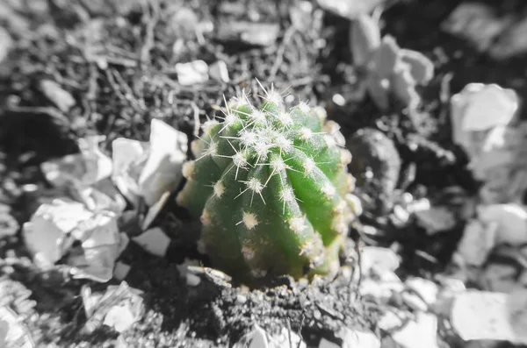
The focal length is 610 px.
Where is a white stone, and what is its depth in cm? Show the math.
Location: (162, 161)
Edge pixels: (152, 204), (171, 127)
Span in the image = √((171 − 152)² + (204 − 127)²) = 79 px
True span ≈ 2.6 cm
Distance from the camera = focal length × true span / span in the image = 610 × 2.6 / 79 = 20.1 cm
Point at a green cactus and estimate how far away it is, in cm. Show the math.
Location: (270, 190)
Edge pixels: (243, 95), (294, 276)
Span in the image = √((294 − 243)² + (276 − 95)²) = 188 px
True span ≈ 5.4 cm
Distance from the camera = focal length × true span / span in the image = 610 × 5.4 / 188 = 17.5 cm
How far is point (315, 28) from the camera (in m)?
0.26
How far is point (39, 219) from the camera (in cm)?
19.6
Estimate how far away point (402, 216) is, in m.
0.22
